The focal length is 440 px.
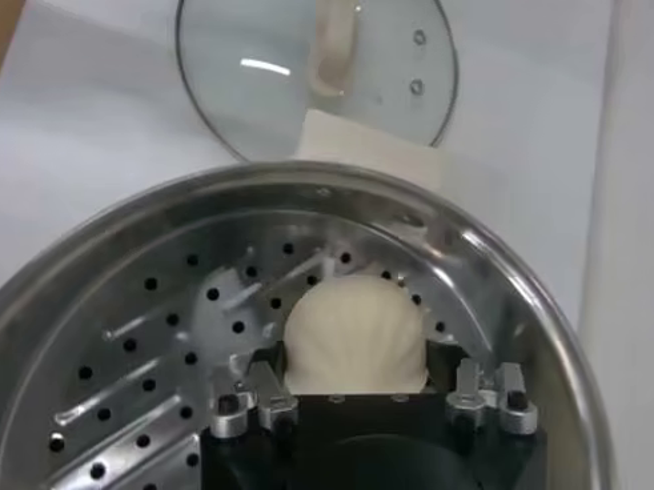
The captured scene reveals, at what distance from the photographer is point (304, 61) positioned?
1.439 feet

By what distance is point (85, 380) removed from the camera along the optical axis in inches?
8.81

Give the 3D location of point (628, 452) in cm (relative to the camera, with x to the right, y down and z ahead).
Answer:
(28.8, 19.8, 40.5)

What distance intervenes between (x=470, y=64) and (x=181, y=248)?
1.265 feet

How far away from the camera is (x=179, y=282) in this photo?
24.1 cm

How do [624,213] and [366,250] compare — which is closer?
[366,250]

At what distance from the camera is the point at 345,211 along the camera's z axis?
24.2cm

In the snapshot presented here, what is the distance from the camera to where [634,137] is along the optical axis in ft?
1.544

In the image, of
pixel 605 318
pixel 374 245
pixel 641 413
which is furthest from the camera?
pixel 605 318

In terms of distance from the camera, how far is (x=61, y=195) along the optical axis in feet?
1.236

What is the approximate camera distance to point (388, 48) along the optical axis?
1.497ft

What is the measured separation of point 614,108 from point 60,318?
0.583 metres

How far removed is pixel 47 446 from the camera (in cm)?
21.5

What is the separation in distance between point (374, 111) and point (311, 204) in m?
0.241

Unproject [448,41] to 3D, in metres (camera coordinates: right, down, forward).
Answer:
(0.131, -0.218, 0.470)

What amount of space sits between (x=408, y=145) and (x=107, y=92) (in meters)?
0.306

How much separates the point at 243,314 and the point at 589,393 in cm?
18.2

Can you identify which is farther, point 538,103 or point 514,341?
point 538,103

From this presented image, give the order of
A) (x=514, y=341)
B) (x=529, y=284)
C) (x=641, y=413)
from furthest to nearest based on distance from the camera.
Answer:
(x=641, y=413) → (x=514, y=341) → (x=529, y=284)

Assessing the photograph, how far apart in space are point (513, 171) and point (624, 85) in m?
0.183

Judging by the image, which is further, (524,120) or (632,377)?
(524,120)

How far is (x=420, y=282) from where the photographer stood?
10.47 inches

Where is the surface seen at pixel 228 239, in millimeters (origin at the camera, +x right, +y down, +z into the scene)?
(-56, -3, 250)
